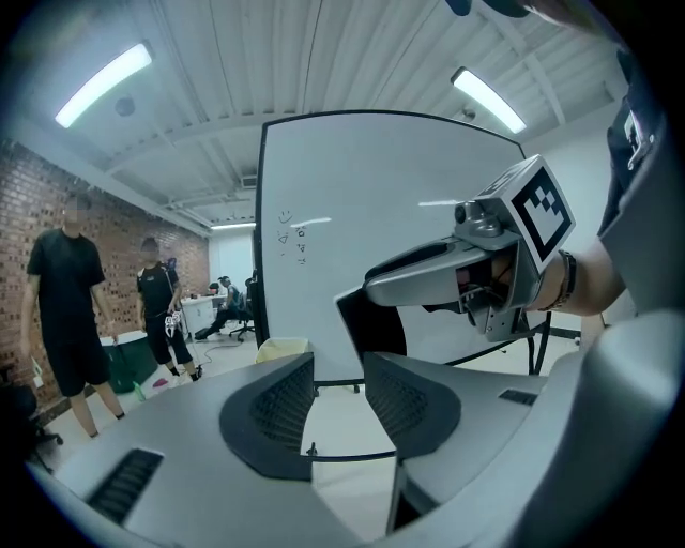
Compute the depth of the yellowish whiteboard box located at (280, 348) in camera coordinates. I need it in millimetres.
429 millimetres.
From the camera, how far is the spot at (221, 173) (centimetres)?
217 centimetres.
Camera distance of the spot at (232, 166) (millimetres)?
2071 millimetres.
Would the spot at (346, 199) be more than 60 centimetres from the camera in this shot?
No.
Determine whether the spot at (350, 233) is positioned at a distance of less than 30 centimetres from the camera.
No.
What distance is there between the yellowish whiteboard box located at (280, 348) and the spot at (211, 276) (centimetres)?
500 centimetres.
